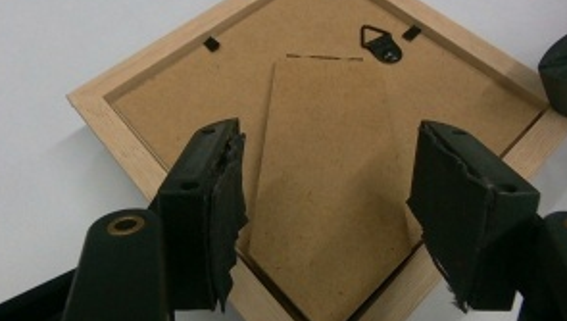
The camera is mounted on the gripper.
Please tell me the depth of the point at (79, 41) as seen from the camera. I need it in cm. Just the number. 19.2
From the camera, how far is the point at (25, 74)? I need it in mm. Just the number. 184
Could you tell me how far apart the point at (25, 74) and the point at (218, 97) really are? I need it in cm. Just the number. 10.4
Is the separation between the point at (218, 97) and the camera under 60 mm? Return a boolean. False
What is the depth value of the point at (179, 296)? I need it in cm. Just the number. 7.6
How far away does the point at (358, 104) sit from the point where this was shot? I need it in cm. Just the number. 13.2
